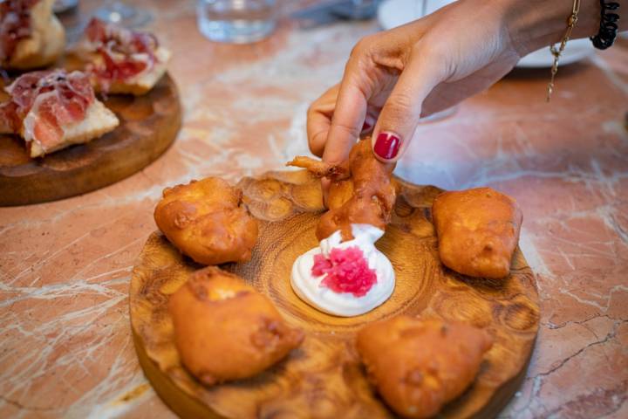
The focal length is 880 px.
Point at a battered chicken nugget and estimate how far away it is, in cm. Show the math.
Location: (228, 327)
Endpoints: (170, 298), (282, 357)
Span in pixels = sqrt((282 - 170)**2 + (357 - 298)**2) = 127 px
Actual span ~ 5.7 cm
Depth = focal length * actual span / span in pixels = 880 * 5.7 / 127 = 39.5 cm
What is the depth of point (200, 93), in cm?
66.8
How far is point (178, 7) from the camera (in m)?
0.822
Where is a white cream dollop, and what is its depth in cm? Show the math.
Location: (344, 298)
Endpoints: (296, 292), (387, 259)
Span in pixels = sqrt((387 - 296)**2 + (292 - 259)**2) = 97 px
Actual span ~ 4.9 cm
Depth = focal length * actual span / span in pixels = 880 * 4.9 / 97 = 44.5 cm
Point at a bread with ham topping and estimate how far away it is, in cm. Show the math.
Location: (121, 58)
Endpoints: (78, 43), (163, 73)
Span in pixels = sqrt((163 - 78)**2 + (73 - 43)**2) = 90 px
Actual span ~ 6.2 cm
Depth = focal length * actual span / span in pixels = 880 * 6.2 / 90 = 60.6 cm
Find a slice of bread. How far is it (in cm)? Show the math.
Location: (79, 129)
Endpoints: (30, 149), (114, 114)
Span in pixels = sqrt((114 - 30)**2 + (149 - 114)**2) = 91 px
Actual span ~ 5.7 cm
Depth = focal length * actual span / span in pixels = 880 * 5.7 / 91 = 55.1 cm
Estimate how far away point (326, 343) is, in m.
0.419
